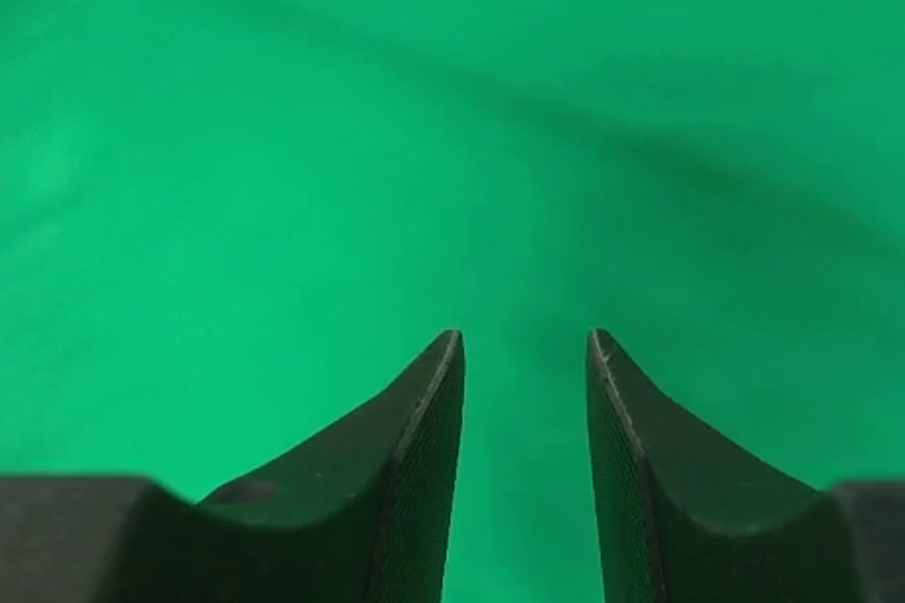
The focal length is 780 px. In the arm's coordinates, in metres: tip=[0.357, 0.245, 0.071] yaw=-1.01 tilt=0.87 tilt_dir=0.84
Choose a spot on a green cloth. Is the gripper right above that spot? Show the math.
Green cloth: pixel (751, 70)
Where the gripper would land: (589, 313)
Gap right in the image ≈ 0.040 m
Gap up in the image ≈ 0.058 m
Image right, in the arm's axes = (cos(yaw), sin(yaw)) = (cos(-1.01), sin(-1.01)) = (0.532, -0.847)
Image up, in the arm's axes = (-sin(yaw), cos(yaw)) = (0.847, 0.532)
Move = gap right · image right + gap up · image up = 0.040 · (0.532, -0.847) + 0.058 · (0.847, 0.532) = (0.070, -0.003) m
Goal = tip + move = (0.357, 0.245) + (0.070, -0.003) = (0.427, 0.242) m
Length of the move = √(0.070² + (-0.003)²) = 0.070 m
Lined up (within 0.02 m)? 0.070 ≥ 0.02, so no
